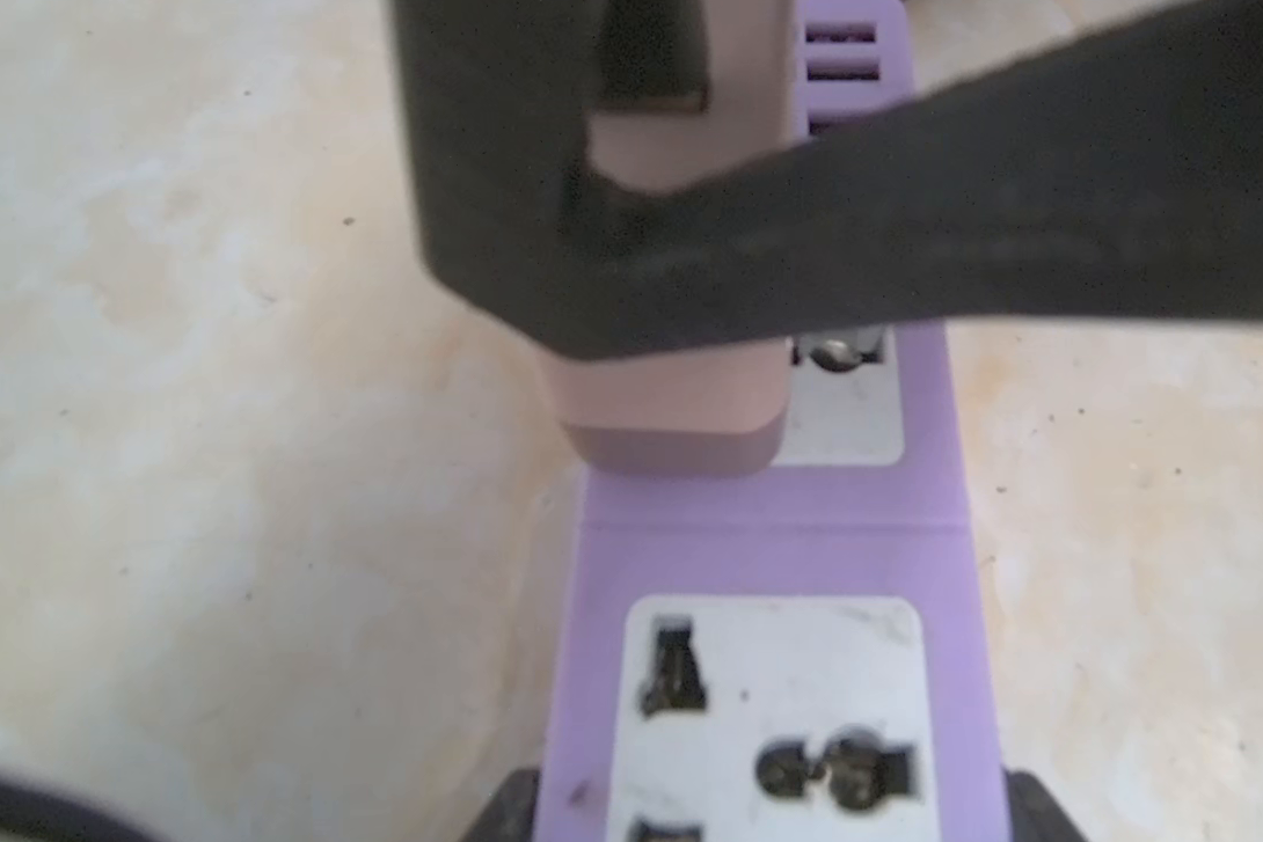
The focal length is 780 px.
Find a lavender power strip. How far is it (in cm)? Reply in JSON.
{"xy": [855, 533], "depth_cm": 8.8}
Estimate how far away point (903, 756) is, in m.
0.076
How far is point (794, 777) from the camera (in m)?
0.075
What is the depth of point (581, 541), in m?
0.088
